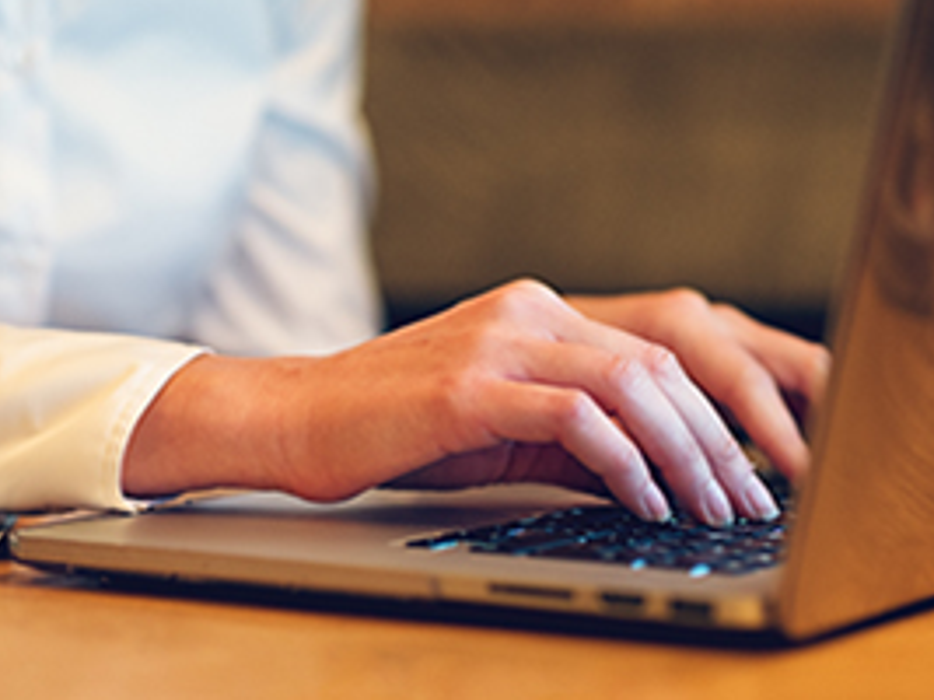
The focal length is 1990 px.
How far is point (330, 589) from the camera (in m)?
0.547
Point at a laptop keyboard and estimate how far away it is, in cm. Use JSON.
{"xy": [627, 540], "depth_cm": 58.5}
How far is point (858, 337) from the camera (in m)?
0.468
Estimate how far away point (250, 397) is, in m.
0.666
